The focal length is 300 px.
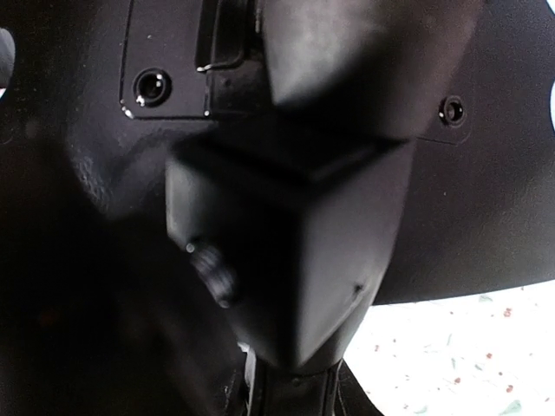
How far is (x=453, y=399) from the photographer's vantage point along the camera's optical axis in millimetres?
277

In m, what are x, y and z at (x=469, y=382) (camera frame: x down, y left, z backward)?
(0.224, -0.242, -0.274)

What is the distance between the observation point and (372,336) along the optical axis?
473 mm

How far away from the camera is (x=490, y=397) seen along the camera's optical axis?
23.7 cm

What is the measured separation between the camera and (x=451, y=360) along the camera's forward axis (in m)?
0.316

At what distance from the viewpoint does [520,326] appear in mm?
256

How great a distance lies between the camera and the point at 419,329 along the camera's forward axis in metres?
0.396

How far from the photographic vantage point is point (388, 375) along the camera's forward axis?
392mm

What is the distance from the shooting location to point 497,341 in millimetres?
274

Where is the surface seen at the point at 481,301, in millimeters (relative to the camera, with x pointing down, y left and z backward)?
(131, -280, -327)

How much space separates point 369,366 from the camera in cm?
43.5

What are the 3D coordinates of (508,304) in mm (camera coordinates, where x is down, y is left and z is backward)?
(127, -297, -287)
